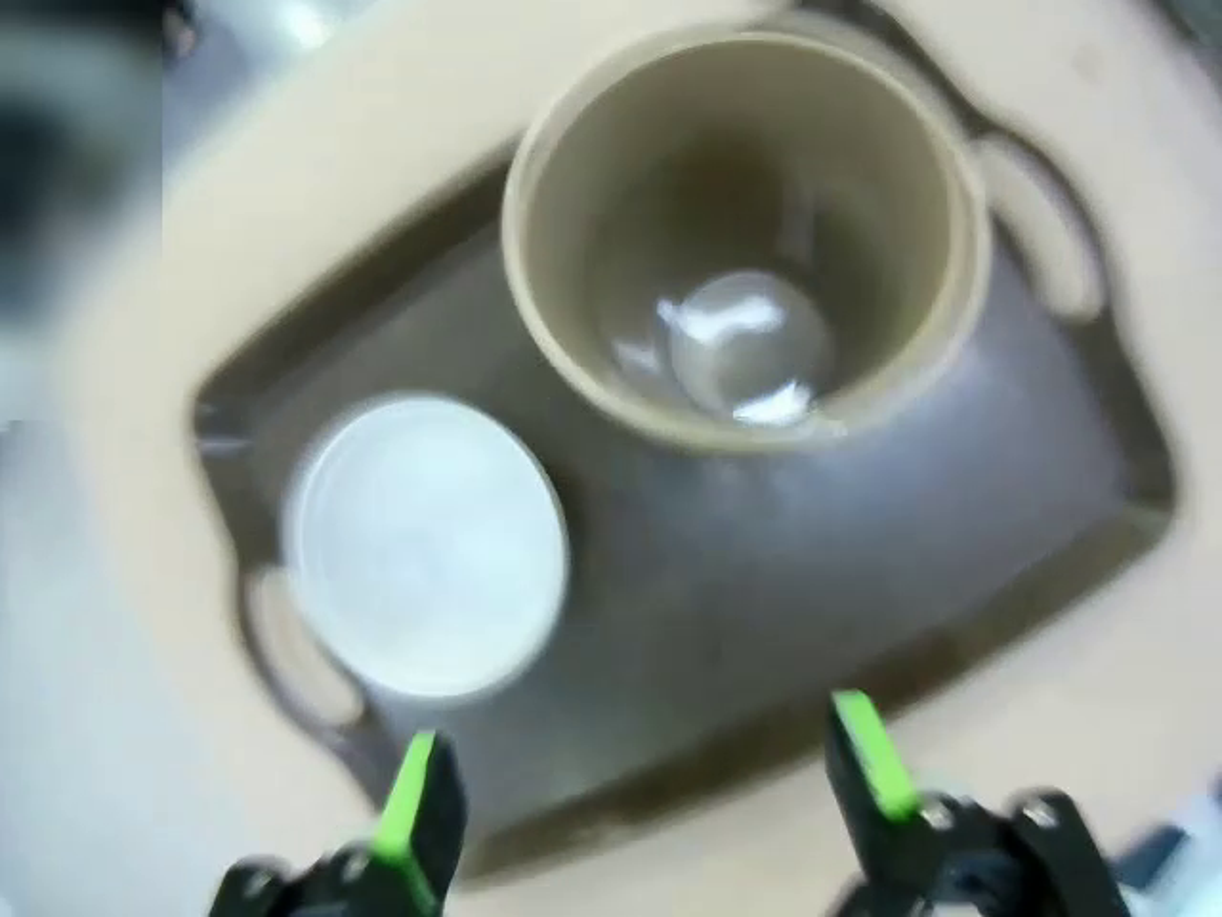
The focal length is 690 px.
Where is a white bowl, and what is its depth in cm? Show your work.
Position in the image: (424, 545)
Endpoints: (327, 447), (535, 655)
Apparent size = sqrt((535 - 327)^2 + (655 - 447)^2) = 294 px
True size ≈ 13.0 cm
Depth = focal length * true size / apparent size = 690 * 13.0 / 294 = 30.5 cm
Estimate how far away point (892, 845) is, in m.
0.085
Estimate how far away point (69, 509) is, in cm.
32.8
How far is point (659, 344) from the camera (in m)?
0.272
